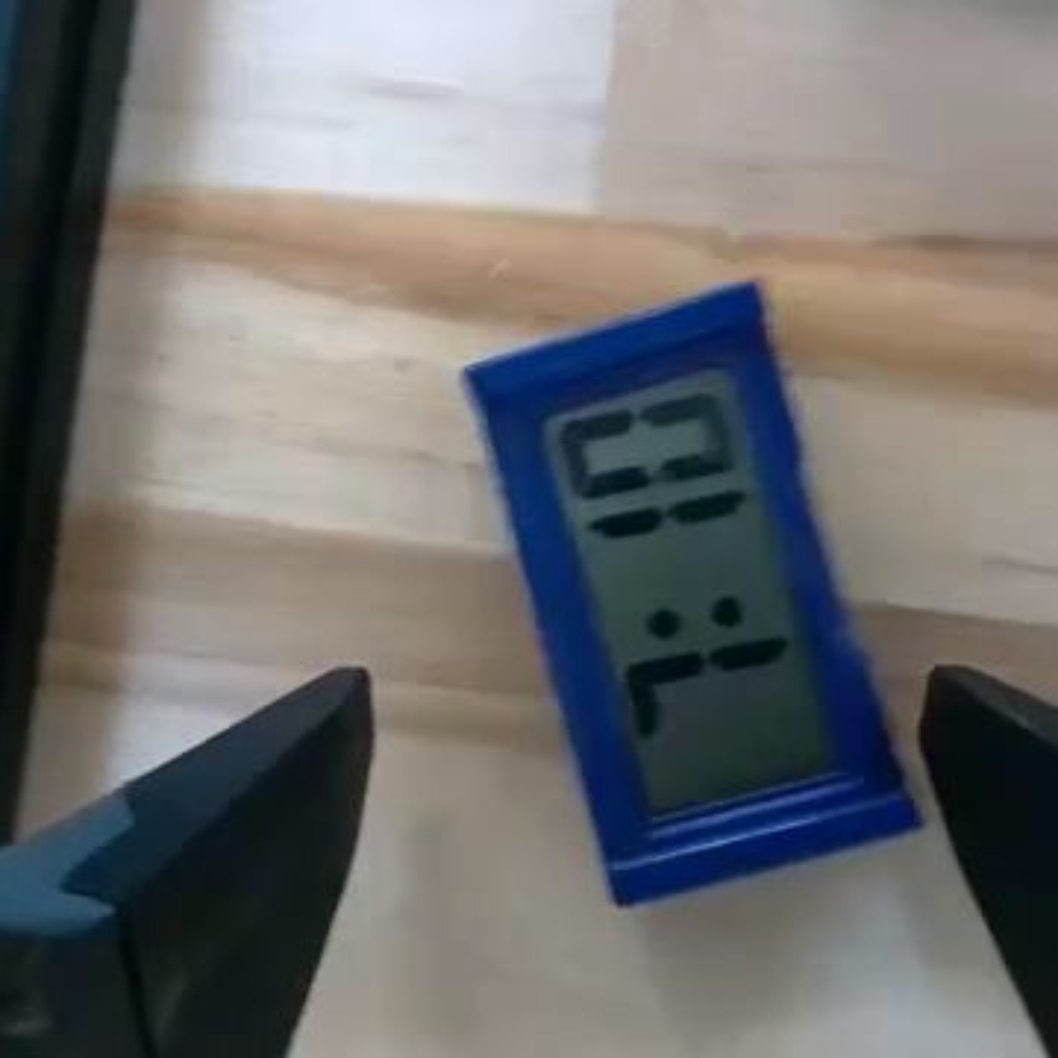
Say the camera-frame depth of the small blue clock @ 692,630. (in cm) Around 10.6 cm
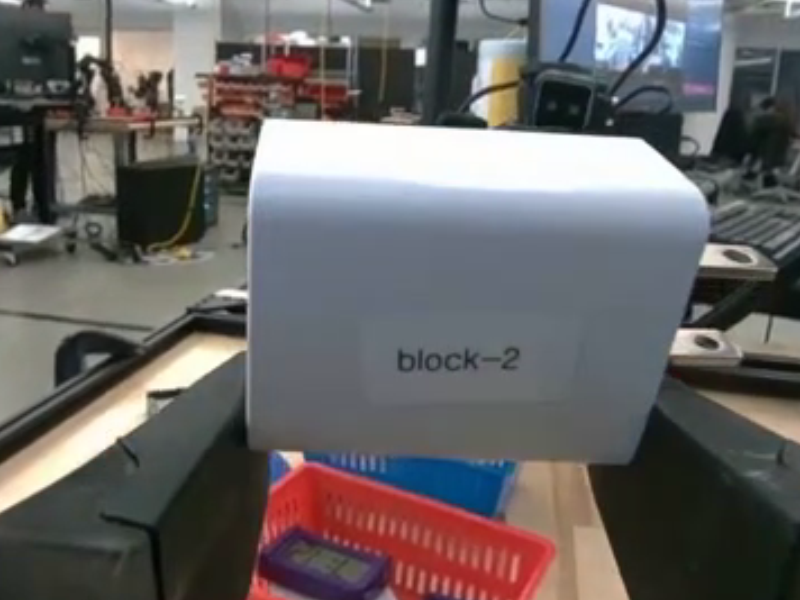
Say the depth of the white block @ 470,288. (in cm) Around 7.3 cm
